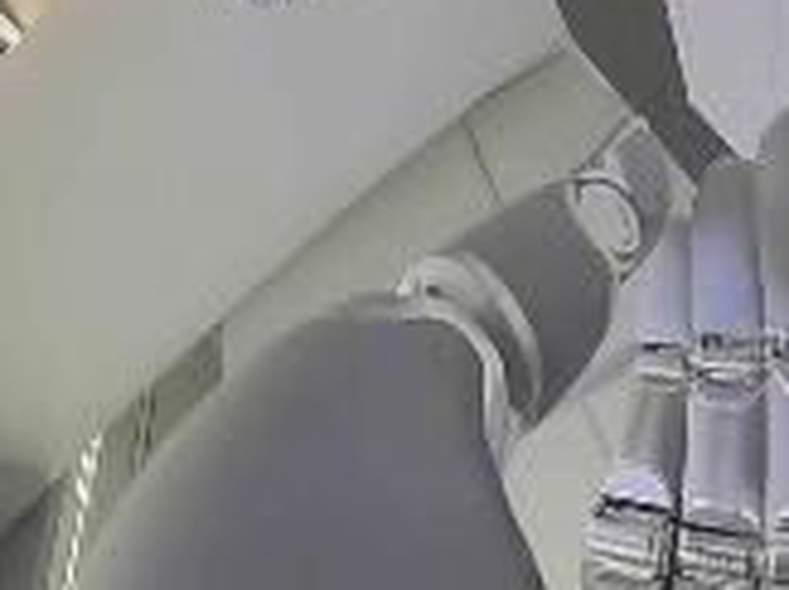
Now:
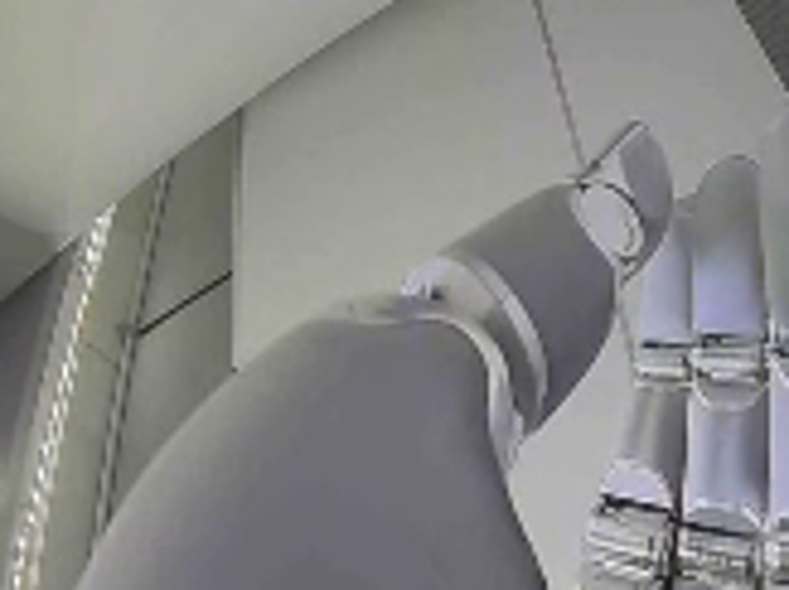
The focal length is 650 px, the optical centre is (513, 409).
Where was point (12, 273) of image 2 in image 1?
[4, 511]
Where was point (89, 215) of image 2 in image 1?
[77, 445]
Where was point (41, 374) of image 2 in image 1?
out of view
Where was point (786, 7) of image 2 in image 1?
[711, 152]
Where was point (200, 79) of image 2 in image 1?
[175, 304]
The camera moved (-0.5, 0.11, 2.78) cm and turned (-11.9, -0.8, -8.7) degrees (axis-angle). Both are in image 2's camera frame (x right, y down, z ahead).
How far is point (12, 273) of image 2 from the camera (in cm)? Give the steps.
Same point in image 1: (4, 511)
Lens distortion: too large to triangulate
Depth ~ 160.3 cm
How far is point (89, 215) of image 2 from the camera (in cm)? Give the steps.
Same point in image 1: (77, 445)
Lens distortion: too large to triangulate
Depth ~ 156.6 cm
